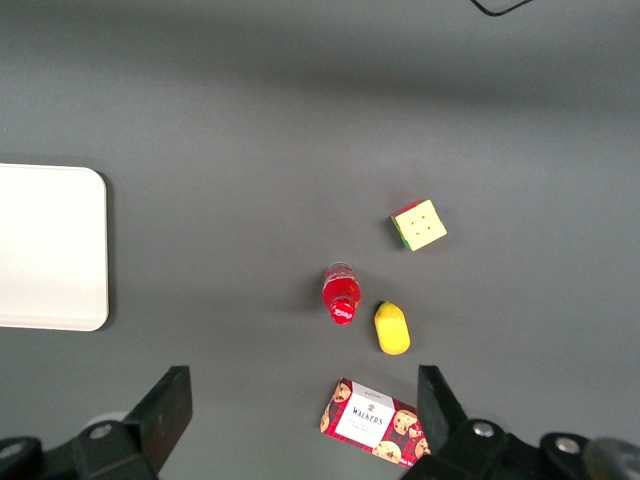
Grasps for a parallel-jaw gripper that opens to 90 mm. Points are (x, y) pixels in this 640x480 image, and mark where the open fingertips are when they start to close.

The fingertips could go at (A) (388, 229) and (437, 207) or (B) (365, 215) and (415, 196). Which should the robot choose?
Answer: A

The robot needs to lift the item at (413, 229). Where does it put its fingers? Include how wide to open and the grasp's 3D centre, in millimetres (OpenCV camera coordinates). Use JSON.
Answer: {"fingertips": [[393, 236], [438, 211]], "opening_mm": 77, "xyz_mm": [138, -25, 586]}

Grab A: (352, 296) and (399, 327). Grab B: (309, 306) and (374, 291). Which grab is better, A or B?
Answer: B

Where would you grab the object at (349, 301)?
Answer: [[320, 302], [364, 295]]

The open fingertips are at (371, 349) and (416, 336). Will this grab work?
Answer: Yes

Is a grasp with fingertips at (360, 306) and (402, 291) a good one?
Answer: No

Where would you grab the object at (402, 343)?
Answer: [[369, 330], [409, 321]]

